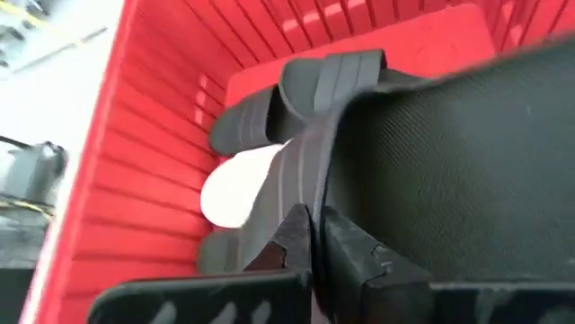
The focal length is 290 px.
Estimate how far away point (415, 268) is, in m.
0.061
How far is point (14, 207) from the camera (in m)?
2.150
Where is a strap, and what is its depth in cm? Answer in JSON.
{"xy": [350, 68], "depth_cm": 31.5}
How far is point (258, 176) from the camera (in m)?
0.364
